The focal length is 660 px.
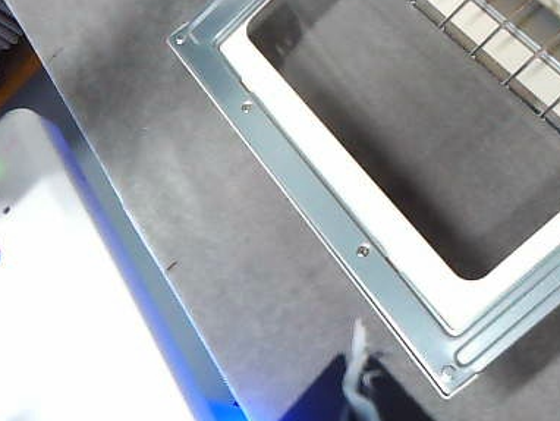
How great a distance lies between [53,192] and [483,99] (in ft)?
1.03

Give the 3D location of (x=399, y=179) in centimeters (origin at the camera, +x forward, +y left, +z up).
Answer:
(38.4, -7.0, 1.8)

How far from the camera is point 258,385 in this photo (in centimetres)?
38.5

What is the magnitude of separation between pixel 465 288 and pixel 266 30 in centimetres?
24.3

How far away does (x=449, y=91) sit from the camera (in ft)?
1.27

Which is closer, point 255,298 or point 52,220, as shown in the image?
point 255,298

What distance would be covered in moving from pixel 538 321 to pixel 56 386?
0.32 m

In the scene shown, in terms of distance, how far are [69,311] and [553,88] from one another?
339 millimetres

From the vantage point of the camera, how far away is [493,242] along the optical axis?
0.35 m

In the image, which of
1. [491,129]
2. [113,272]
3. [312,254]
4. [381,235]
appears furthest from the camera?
[113,272]

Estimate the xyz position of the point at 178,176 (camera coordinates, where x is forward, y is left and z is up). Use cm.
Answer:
(46.1, 6.8, 2.3)

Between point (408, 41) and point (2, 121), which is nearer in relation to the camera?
point (408, 41)

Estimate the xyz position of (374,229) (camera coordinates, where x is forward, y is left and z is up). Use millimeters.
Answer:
(341, -49, -10)

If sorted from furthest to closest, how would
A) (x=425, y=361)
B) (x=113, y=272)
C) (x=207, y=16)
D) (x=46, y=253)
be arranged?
(x=46, y=253) > (x=113, y=272) > (x=207, y=16) > (x=425, y=361)

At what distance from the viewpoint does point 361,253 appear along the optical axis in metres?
0.34

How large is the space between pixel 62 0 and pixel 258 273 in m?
0.31

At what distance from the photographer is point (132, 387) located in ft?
1.39

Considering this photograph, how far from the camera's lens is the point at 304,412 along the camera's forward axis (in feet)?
0.33

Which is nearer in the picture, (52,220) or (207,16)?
(207,16)

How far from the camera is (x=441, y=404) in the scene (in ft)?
1.10

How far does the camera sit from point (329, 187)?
366mm

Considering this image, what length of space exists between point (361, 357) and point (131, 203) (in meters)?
0.37

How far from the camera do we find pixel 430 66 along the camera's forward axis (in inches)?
15.65
